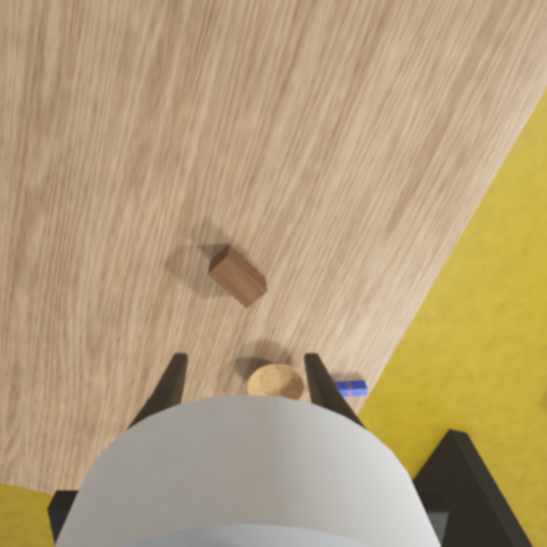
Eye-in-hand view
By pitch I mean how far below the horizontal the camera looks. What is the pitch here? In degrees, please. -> 63°.
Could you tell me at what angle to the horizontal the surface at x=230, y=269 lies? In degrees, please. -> 1°.
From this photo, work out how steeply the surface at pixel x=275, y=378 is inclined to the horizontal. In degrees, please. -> 0°.
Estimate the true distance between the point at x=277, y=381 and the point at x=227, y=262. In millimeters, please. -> 214 mm.
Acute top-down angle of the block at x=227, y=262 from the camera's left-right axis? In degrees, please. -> 47°.
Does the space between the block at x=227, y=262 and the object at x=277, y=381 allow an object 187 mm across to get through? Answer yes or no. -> No.
